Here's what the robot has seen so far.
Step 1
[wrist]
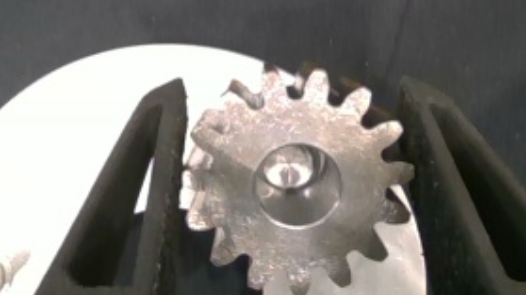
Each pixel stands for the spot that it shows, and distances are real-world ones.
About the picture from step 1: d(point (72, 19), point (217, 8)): 4.0 cm
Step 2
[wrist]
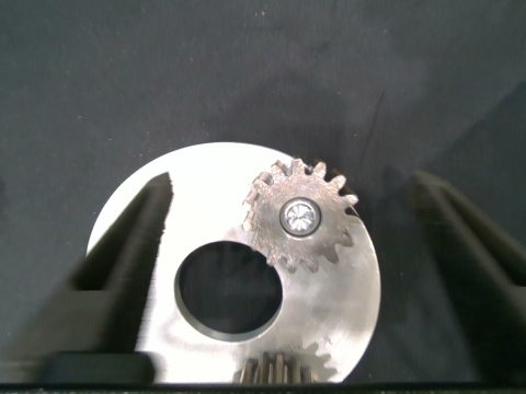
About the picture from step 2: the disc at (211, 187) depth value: 15.3 cm
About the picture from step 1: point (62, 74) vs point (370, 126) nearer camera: point (370, 126)
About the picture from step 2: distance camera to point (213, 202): 15.5 cm
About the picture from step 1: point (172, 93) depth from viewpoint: 10.9 cm
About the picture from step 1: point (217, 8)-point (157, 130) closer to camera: point (157, 130)
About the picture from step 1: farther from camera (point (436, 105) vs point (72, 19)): point (72, 19)
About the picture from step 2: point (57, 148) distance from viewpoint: 16.4 cm
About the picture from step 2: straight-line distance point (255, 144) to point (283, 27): 5.0 cm
